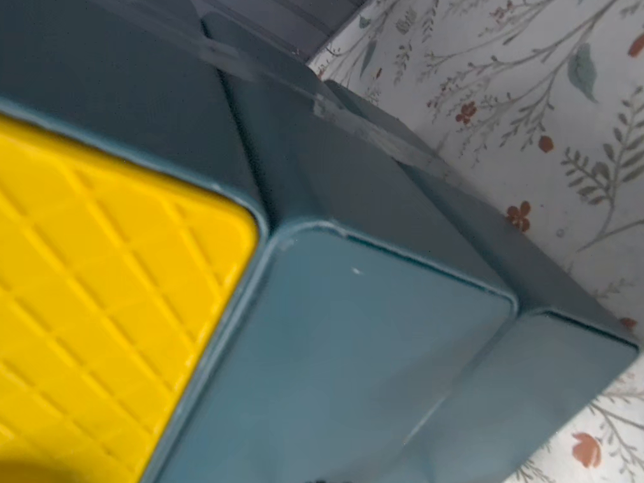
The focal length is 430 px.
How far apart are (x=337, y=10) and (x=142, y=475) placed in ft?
1.589

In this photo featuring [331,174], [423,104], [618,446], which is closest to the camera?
[331,174]

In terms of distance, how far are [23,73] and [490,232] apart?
13.9 cm

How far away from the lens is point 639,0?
0.619 feet

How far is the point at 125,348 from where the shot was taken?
0.081 meters

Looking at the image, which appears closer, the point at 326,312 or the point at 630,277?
the point at 326,312

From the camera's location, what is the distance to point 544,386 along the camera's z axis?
139 mm

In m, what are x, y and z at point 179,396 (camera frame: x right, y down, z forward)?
(-0.031, 0.032, 0.093)

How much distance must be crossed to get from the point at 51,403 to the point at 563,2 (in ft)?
0.878

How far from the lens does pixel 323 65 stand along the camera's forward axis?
0.468 metres

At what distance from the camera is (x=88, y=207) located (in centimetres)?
6.5

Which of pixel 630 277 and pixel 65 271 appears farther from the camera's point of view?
pixel 630 277

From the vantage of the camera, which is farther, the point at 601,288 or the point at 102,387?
the point at 601,288

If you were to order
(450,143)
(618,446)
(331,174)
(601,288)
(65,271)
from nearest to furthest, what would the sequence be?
(65,271), (331,174), (618,446), (601,288), (450,143)

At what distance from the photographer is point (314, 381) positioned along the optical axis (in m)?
0.101

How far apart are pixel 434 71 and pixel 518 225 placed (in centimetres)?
13.9

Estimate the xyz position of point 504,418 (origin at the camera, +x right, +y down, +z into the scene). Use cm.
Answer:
(6.3, 5.7, 14.3)

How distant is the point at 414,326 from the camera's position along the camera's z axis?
0.101 m

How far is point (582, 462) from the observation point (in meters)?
0.157

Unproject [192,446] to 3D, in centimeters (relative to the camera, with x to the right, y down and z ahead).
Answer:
(-3.1, 4.6, 10.2)

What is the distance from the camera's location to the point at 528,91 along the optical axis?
228mm

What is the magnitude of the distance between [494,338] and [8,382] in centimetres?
11.0
